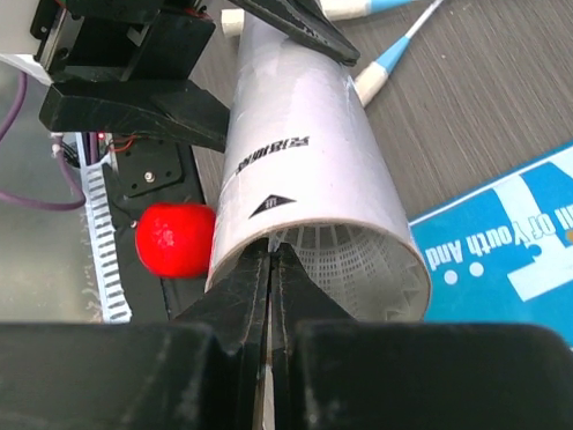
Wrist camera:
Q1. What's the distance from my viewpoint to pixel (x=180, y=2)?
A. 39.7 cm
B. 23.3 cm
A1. B.

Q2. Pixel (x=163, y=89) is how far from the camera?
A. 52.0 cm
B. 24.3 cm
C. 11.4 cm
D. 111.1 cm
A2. B.

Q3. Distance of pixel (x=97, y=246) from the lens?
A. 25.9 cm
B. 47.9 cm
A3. B.

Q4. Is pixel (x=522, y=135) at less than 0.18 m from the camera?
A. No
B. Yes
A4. A.

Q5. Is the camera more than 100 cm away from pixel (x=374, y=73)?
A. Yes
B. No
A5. B.

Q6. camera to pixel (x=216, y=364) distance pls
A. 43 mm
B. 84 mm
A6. A.

